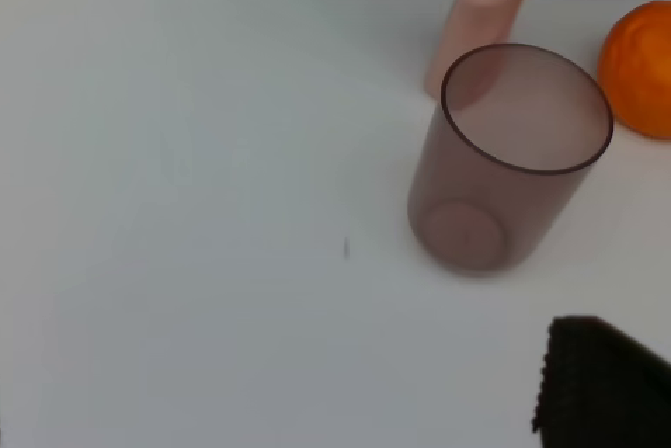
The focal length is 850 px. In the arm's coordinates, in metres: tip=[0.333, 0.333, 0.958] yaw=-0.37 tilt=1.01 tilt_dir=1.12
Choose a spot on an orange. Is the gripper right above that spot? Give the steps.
Orange: pixel (647, 68)
Where the gripper would land: below the picture
Error right in the picture: about 0.226 m
Error up in the picture: about 0.227 m
Picture right, in the arm's axes = (cos(yaw), sin(yaw)) = (cos(-0.37), sin(-0.37)) = (0.932, -0.362)
Picture up, in the arm's axes = (-sin(yaw), cos(yaw)) = (0.362, 0.932)
Move = error right * picture right + error up * picture up = 0.226 * (0.932, -0.362) + 0.227 * (0.362, 0.932) = (0.293, 0.130) m
Target = tip + move = (0.333, 0.333) + (0.293, 0.130) = (0.626, 0.463) m
Distance to move = sqrt(0.293^2 + 0.130^2) = 0.321 m
Lined up (within 0.02 m)? 0.321 >= 0.02, so no
